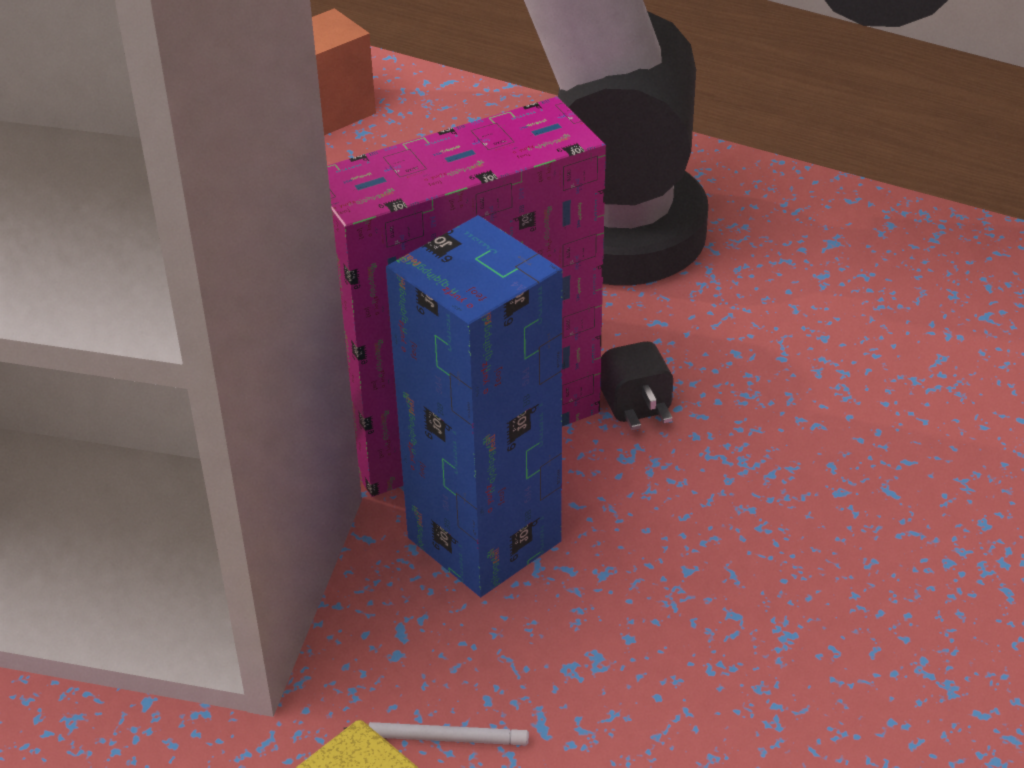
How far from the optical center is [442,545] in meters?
1.075

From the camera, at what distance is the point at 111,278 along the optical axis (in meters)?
0.884

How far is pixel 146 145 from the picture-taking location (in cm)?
75.1

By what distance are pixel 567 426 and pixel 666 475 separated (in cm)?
7.9

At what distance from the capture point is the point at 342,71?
1.421 metres

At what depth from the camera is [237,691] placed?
1.001 m

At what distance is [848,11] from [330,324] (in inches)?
15.11

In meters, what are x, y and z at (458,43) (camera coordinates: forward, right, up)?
(3.297, -0.100, 0.634)

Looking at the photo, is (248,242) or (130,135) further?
(130,135)

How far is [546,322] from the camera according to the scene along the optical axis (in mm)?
974

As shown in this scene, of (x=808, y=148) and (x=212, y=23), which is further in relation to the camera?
(x=808, y=148)

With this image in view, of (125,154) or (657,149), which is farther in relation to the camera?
(657,149)

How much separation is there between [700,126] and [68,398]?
208.9cm

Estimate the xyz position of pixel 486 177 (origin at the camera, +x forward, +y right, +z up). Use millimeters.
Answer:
(1023, -15, 119)

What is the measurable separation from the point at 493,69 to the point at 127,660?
7.658ft

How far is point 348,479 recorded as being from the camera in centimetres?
109.4

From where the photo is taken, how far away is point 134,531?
3.592ft
